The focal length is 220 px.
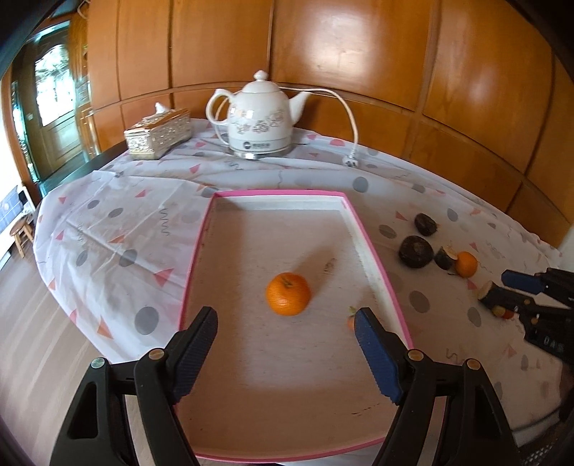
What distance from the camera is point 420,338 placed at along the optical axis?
185 mm

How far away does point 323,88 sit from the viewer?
42.9 centimetres

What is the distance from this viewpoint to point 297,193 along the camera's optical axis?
0.986 feet

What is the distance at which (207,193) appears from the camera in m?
0.337

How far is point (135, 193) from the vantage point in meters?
0.344

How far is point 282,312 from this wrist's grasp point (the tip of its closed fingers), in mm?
55

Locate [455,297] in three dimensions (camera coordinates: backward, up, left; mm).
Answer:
(-224, -64, -228)

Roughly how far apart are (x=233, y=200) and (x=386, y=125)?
16.49 inches

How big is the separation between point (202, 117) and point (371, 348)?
0.762m

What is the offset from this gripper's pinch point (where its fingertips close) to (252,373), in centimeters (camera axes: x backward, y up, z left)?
(-2.7, -6.6, 2.7)

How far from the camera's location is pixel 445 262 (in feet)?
0.836

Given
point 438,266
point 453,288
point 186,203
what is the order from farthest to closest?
1. point 186,203
2. point 438,266
3. point 453,288

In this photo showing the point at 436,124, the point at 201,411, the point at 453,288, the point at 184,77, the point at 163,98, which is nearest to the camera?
the point at 201,411

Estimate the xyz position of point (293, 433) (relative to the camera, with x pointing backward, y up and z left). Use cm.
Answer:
(-12.4, -13.9, -0.6)

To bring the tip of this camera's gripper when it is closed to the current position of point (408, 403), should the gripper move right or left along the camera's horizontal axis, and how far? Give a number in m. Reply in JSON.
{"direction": "right", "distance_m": 0.037}

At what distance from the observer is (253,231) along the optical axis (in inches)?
10.81

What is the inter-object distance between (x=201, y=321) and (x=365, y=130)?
54.7 cm

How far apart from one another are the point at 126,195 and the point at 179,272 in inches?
10.34

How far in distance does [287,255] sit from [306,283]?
0.067m

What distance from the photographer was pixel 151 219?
0.288 meters

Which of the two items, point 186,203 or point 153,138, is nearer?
point 186,203

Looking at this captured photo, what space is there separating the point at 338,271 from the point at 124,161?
2.018 feet

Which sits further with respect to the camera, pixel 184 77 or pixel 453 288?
pixel 184 77

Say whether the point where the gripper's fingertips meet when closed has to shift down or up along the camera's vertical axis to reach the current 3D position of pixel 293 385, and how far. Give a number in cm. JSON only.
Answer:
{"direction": "down", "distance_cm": 7.4}

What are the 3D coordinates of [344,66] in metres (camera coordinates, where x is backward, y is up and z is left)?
(-0.368, 0.427, -0.138)

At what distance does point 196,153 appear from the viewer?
0.460 m
